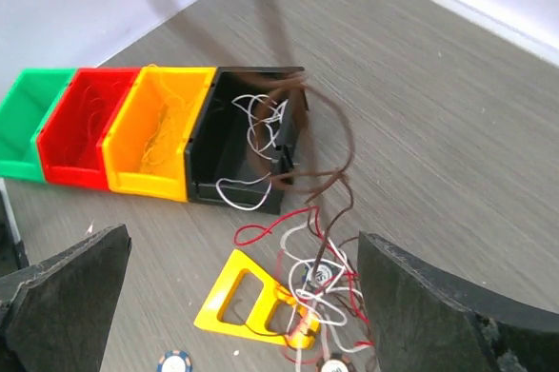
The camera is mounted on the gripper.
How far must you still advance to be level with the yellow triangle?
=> For the fingertips to be even with the yellow triangle, the arm must advance 5.9 inches.
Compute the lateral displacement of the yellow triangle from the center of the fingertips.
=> The sideways correction needed to align the end effector with the yellow triangle is 0.3 inches left.
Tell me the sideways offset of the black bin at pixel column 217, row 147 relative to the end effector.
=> Relative to the jaws, the side-to-side position of the black bin is 1.6 inches left.
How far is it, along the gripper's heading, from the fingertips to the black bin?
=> The forward distance from the fingertips along the gripper's axis to the black bin is 12.6 inches.
